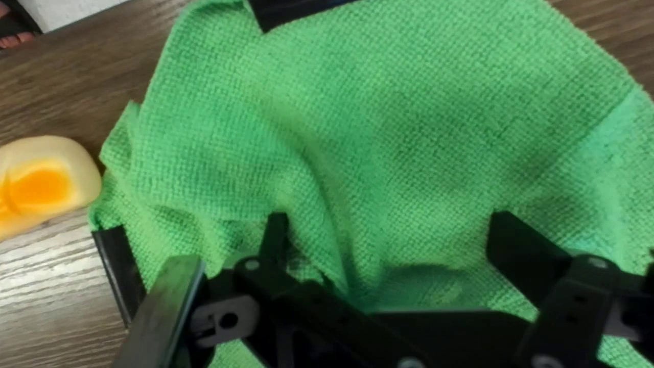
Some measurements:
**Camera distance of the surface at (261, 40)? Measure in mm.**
145

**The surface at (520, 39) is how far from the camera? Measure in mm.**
132

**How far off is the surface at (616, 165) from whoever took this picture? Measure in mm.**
137

